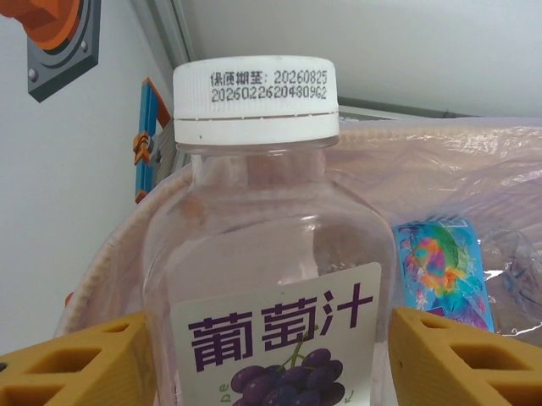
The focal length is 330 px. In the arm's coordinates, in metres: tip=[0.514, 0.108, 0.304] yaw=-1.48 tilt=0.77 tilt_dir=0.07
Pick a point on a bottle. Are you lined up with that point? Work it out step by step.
Bottle: at (269, 262)
Spot straight below the gripper: (274, 327)
Offset right in the image ≈ -0.001 m
Offset up in the image ≈ 0.014 m
Image right, in the arm's axes = (cos(yaw), sin(yaw)) = (cos(-1.48), sin(-1.48)) = (0.091, -0.996)
Image up, in the arm's axes = (-sin(yaw), cos(yaw)) = (0.996, 0.091)
Move = offset right × image right + offset up × image up = -0.001 × (0.091, -0.996) + 0.014 × (0.996, 0.091) = (0.014, 0.002) m
New position = tip + move = (0.514, 0.108) + (0.014, 0.002) = (0.528, 0.110) m
Distance to move = √(0.014² + 0.002²) = 0.014 m
Lined up (within 0.02 m)? 0.014 < 0.02, so yes
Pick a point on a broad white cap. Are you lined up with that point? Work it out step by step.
Broad white cap: at (240, 101)
Spot straight below the gripper: (274, 327)
Offset right in the image ≈ -0.007 m
Offset up in the image ≈ 0.045 m
Image right, in the arm's axes = (cos(yaw), sin(yaw)) = (cos(-1.48), sin(-1.48)) = (0.091, -0.996)
Image up, in the arm's axes = (-sin(yaw), cos(yaw)) = (0.996, 0.091)
Move = offset right × image right + offset up × image up = -0.007 × (0.091, -0.996) + 0.045 × (0.996, 0.091) = (0.044, 0.011) m
New position = tip + move = (0.514, 0.108) + (0.044, 0.011) = (0.558, 0.119) m
Distance to move = √(0.044² + 0.011²) = 0.045 m
Lined up (within 0.02 m)? 0.045 ≥ 0.02, so no
